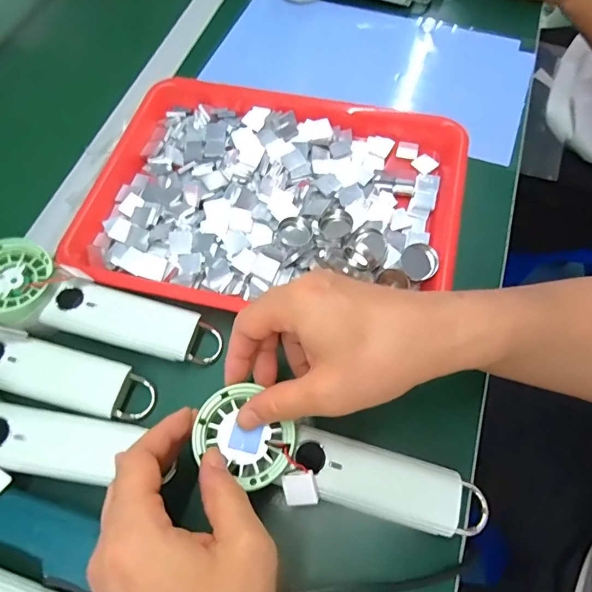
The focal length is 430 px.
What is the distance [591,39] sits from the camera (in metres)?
0.538

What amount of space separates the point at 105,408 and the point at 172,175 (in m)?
0.227

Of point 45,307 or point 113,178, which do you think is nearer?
point 45,307

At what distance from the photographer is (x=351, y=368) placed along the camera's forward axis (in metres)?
0.228

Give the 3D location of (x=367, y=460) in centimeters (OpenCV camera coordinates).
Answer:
(4.7, 10.8, 28.5)

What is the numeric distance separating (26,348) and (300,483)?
0.226m

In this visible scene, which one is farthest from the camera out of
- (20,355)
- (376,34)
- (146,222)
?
(376,34)

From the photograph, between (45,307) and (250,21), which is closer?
(45,307)

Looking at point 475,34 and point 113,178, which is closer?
point 113,178

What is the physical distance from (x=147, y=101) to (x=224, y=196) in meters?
0.148

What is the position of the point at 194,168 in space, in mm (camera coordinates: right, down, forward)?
(-100, -125, 427)

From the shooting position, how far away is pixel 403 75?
629 mm

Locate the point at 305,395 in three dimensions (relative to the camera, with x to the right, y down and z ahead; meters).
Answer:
(0.005, 0.055, 0.242)

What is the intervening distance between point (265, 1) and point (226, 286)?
43.4cm

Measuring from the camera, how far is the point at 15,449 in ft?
0.967

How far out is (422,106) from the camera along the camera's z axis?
0.661 metres

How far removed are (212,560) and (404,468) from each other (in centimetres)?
14.4

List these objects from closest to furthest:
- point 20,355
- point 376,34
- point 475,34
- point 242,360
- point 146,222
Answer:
point 242,360 → point 20,355 → point 146,222 → point 475,34 → point 376,34

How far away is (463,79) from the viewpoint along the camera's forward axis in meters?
0.597

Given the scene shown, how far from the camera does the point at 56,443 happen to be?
298mm

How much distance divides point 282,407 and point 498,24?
21.29 inches

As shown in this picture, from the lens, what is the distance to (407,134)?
446 mm

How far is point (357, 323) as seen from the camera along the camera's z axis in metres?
0.233
